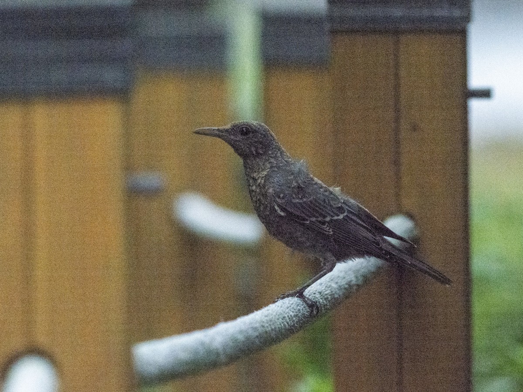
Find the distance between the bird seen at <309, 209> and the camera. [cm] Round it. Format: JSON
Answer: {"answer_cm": 80}
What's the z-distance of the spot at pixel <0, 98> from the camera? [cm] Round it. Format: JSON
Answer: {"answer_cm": 67}
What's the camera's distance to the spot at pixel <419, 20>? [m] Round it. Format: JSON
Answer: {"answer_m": 0.76}
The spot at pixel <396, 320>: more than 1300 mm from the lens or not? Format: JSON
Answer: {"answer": false}
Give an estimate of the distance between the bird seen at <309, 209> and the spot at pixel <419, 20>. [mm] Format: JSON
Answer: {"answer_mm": 159}
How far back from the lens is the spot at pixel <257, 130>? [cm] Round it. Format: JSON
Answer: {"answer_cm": 75}
